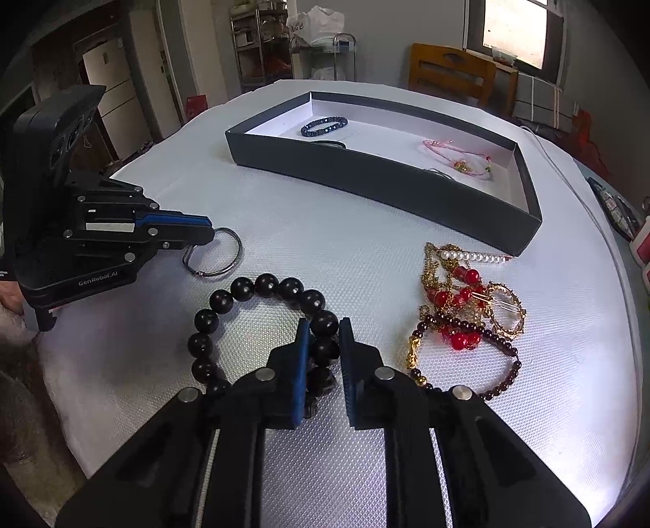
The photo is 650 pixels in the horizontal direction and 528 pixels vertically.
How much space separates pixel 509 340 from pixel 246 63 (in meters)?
2.803

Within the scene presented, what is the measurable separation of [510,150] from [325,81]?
1.663 feet

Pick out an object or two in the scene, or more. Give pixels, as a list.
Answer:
- black bead bracelet [244,288]

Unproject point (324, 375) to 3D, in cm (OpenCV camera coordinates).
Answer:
(0.1, 4.9, 10.5)

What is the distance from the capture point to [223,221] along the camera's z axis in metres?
0.192

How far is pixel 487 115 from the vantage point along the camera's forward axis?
0.379 meters

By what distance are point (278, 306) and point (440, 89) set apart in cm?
124.9

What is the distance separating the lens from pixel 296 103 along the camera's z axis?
28.9 centimetres

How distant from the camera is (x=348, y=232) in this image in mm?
176

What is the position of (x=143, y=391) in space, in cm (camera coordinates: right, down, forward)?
(-10.8, 7.5, 10.8)

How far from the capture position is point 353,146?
0.831 feet

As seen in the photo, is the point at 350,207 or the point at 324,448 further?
the point at 350,207

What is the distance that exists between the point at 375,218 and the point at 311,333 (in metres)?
0.105

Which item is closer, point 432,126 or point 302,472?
point 302,472

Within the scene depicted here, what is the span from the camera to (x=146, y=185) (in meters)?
0.254

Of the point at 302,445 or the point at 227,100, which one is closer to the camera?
the point at 302,445

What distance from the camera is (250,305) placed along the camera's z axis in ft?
0.472

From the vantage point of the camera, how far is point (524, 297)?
0.133 meters
